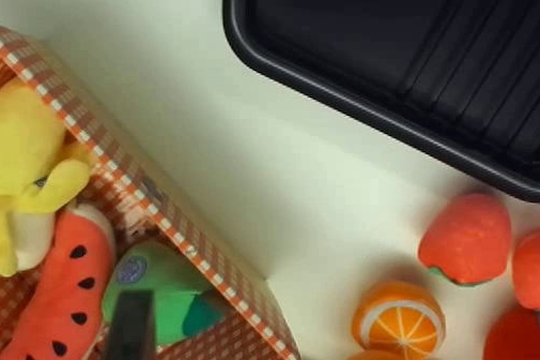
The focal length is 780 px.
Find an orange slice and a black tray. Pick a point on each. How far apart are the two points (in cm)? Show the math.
Orange slice: pixel (400, 318), depth ≈ 49.6 cm
Black tray: pixel (451, 0), depth ≈ 45.3 cm
Offset in the image plane ≈ 19.0 cm
Depth offset = 49.6 - 45.3 = 4.3 cm
Total distance = √(offset in the image plane² + depth offset²) = √(19.0² + 4.3²) = 19.5 cm
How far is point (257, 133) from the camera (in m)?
0.51
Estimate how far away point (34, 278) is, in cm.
56.5
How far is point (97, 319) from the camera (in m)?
0.51
